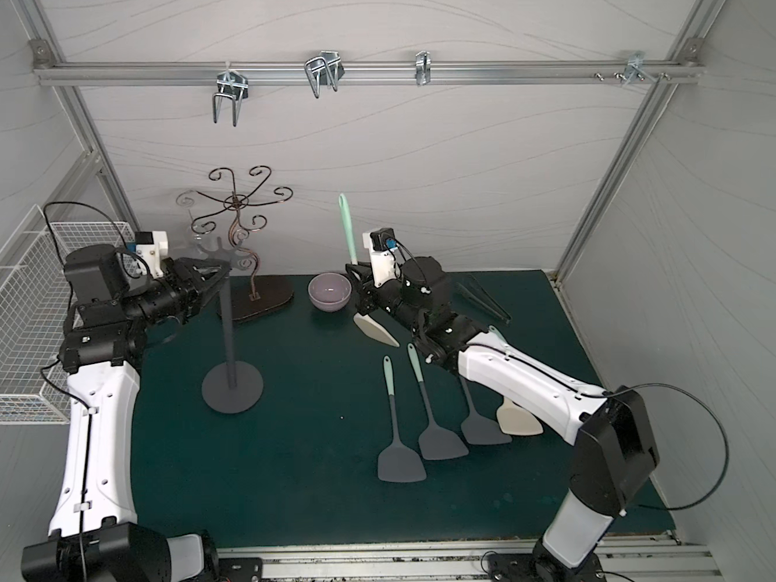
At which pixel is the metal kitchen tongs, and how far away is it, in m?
(506, 317), 1.143 m
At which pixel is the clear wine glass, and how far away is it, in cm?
(186, 199), 93.7 cm
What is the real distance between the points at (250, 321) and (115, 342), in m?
0.611
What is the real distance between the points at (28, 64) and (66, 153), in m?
0.155
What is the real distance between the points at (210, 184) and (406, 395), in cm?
67.0
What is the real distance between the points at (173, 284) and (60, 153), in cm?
48.9
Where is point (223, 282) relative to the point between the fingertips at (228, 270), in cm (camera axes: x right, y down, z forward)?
-0.9, 2.0, 0.1
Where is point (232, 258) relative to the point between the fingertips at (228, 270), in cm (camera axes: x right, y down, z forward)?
0.4, -2.1, 0.9
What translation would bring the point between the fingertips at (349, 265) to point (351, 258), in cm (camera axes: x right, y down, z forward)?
0.3, -1.0, -2.2
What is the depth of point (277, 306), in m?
1.120
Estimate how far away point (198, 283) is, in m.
0.617
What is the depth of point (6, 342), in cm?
67.2
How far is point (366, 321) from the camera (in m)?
0.817
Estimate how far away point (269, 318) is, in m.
1.133
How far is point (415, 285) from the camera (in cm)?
60.7
